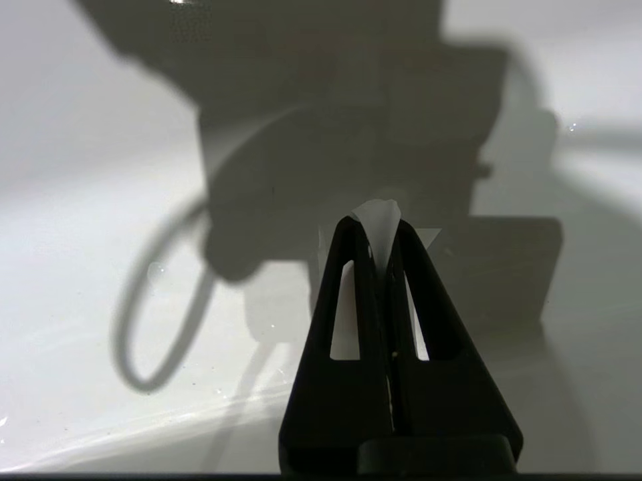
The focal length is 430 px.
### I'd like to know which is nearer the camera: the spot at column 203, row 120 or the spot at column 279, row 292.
spot at column 203, row 120

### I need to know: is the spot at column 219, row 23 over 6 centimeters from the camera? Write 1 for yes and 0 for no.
1

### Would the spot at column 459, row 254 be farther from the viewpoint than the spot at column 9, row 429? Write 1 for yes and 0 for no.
0

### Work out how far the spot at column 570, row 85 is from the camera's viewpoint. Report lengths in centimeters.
12.7

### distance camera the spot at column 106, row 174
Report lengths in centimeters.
14.9

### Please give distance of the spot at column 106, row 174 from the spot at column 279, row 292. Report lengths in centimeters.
7.2

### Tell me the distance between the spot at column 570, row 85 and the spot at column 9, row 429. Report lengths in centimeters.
25.9

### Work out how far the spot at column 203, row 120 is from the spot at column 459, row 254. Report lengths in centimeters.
9.8

